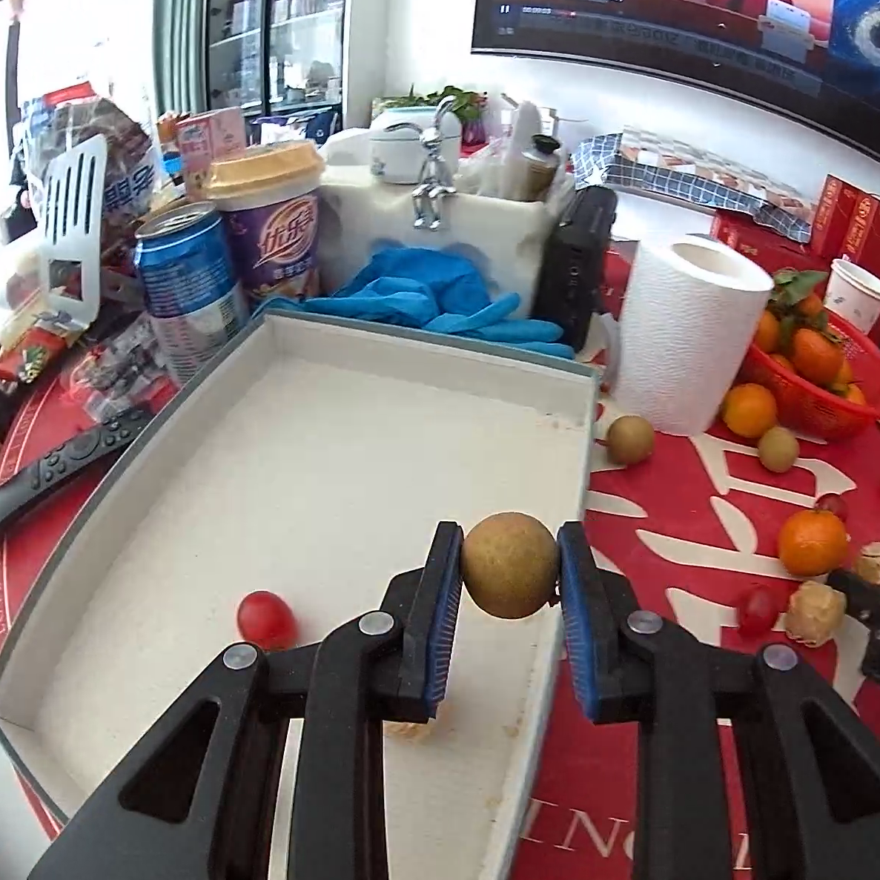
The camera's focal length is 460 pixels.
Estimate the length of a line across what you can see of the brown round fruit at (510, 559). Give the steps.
Real span ≈ 2.7 cm
Edges: (510, 511), (510, 620)
Span in the image = 620 − 511 = 109 px
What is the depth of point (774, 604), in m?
0.160
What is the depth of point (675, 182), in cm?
128.8
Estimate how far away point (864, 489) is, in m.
0.237
